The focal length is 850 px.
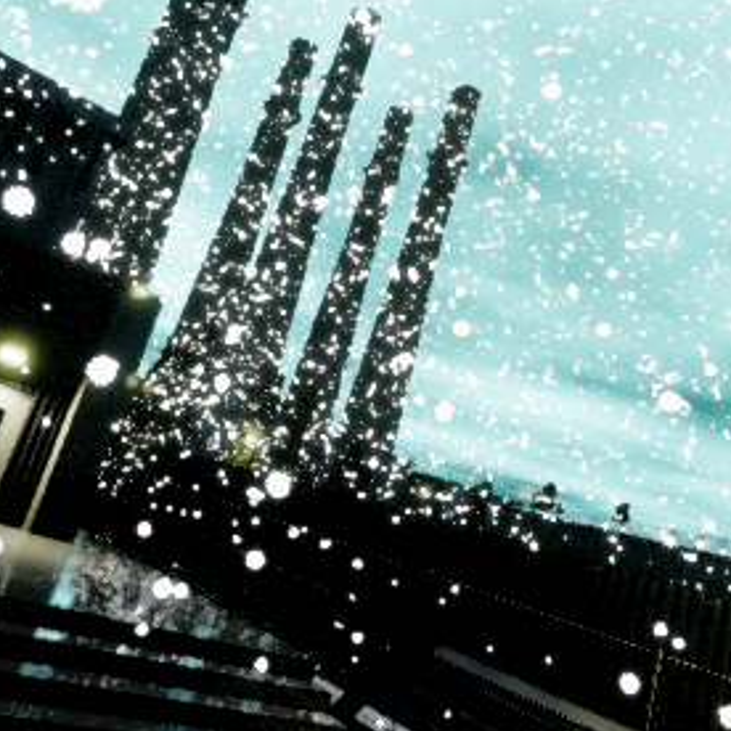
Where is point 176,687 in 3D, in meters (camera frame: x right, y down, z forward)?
(-2.35, 3.81, 10.74)

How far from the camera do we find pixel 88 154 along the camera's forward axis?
32317mm

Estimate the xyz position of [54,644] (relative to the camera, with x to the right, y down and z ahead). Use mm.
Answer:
(-3530, 3040, 9779)

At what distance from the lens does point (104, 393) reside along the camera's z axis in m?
17.0

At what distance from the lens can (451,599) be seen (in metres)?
18.5

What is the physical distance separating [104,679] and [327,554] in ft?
41.5

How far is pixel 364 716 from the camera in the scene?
17916 millimetres

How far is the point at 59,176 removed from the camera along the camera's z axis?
32.2m

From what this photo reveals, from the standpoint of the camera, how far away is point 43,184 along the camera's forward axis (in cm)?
3180

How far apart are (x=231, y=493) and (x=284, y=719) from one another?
15758 millimetres

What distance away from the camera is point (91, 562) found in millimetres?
15067

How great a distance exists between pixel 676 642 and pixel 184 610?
7.29 m

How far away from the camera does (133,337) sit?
17285 mm

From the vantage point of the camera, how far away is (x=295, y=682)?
12.1 metres

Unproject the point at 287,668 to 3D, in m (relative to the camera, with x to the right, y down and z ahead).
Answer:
(-1.14, 4.08, 12.30)
